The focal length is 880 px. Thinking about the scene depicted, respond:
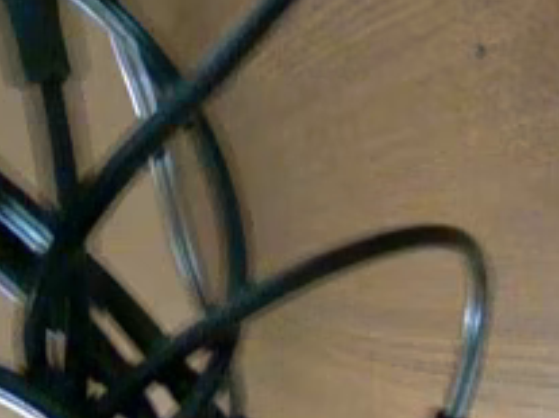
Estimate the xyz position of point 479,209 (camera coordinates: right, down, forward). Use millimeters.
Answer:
(79, 1, 351)

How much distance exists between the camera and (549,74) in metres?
0.290

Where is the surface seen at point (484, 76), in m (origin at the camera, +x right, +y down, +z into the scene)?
(0.074, -0.047, 0.325)

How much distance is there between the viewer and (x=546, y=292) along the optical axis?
0.319m

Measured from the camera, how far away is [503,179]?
0.329 metres

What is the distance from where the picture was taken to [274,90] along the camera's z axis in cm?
53.9

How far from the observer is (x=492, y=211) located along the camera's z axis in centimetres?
34.0

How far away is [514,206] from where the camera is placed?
12.80 inches

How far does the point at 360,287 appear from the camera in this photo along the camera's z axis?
0.491 metres

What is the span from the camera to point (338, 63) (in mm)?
441

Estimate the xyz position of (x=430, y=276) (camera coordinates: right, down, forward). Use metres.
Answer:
(0.070, 0.032, 0.404)

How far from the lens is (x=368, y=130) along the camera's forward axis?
429 mm
